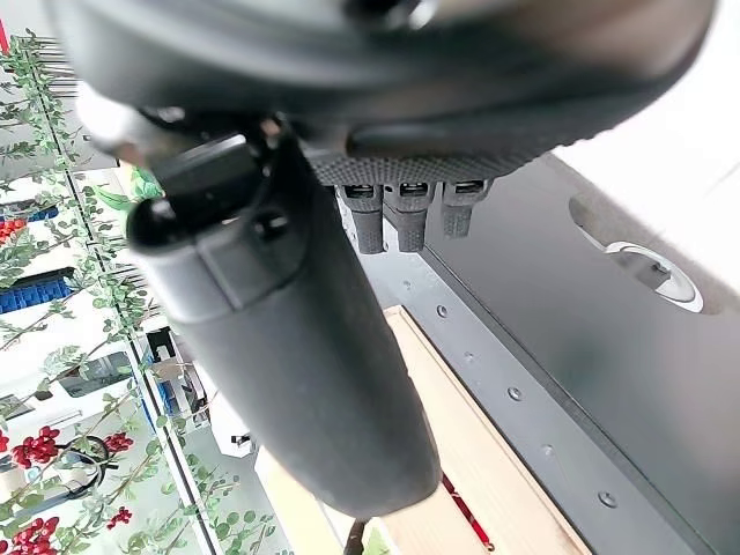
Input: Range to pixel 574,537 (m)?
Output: 0.278m
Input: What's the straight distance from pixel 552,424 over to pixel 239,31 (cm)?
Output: 31.2cm
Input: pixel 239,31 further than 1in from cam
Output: Yes
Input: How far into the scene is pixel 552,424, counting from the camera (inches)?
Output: 10.7in
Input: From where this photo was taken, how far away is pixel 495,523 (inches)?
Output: 10.9in
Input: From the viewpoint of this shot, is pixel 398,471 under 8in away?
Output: Yes
